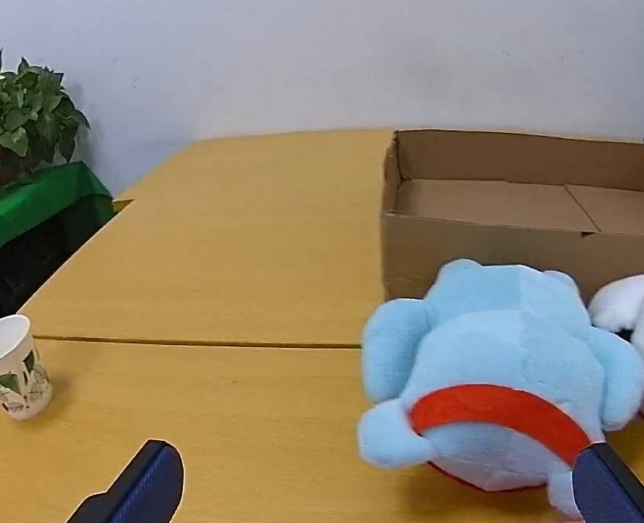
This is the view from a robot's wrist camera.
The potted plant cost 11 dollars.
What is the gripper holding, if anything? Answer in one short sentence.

The gripper isn't holding anything between its fingers.

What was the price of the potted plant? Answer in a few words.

11 dollars

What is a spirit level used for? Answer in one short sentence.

A spirit level is used to check whether a surface is perfectly horizontal or vertical.

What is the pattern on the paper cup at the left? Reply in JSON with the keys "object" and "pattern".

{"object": "paper cup", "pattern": "green leaves on white"}

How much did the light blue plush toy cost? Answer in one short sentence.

I can't tell from the photo what the plush toy cost.

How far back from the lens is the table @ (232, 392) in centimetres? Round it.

About 35cm

